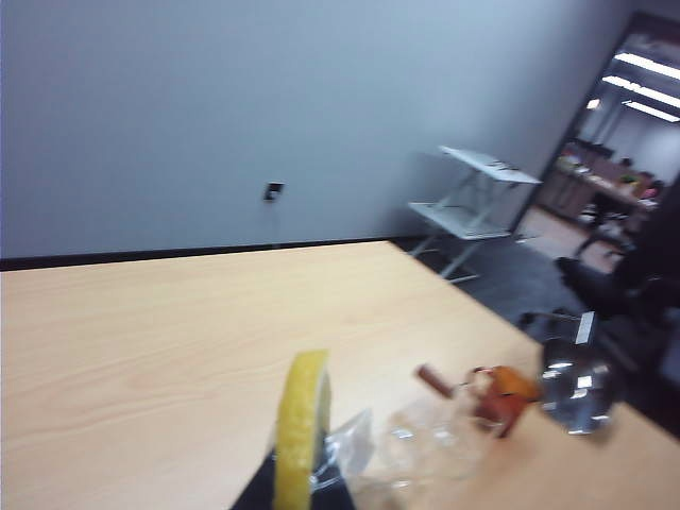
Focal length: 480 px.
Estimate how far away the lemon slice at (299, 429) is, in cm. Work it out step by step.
Real size ≈ 1.0 cm
Opposite edges: (274, 427), (326, 432)
Size in pixels = √((326 − 274)² + (432 − 427)²) = 52 px
Depth = focal length × real size ÷ size in pixels = 480 × 1.0 ÷ 52 = 9.2 cm
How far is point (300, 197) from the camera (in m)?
2.403
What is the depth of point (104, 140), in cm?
160.4
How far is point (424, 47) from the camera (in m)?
2.439
